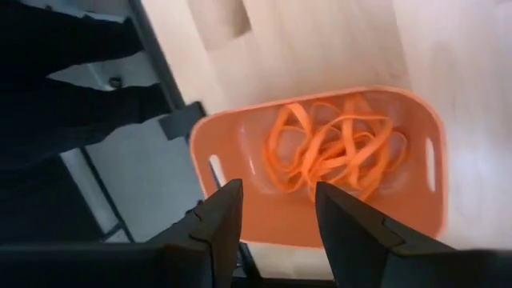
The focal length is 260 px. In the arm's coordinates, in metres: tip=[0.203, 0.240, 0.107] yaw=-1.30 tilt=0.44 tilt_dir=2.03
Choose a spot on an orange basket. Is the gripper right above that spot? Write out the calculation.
Orange basket: at (320, 152)
Where the gripper would land: (326, 123)
Gap right in the image ≈ -0.002 m
Gap up in the image ≈ -0.026 m
Image right, in the arm's axes = (cos(yaw), sin(yaw)) = (cos(-1.30), sin(-1.30)) = (0.267, -0.964)
Image up, in the arm's axes = (-sin(yaw), cos(yaw)) = (0.964, 0.267)
Move = gap right × image right + gap up × image up = -0.002 × (0.267, -0.964) + (-0.026) × (0.964, 0.267) = (-0.026, -0.005) m
Goal = tip + move = (0.203, 0.240) + (-0.026, -0.005) = (0.177, 0.235) m
Length of the move = √((-0.026)² + (-0.005)²) = 0.026 m
Lined up (within 0.02 m)? 0.026 ≥ 0.02, so no
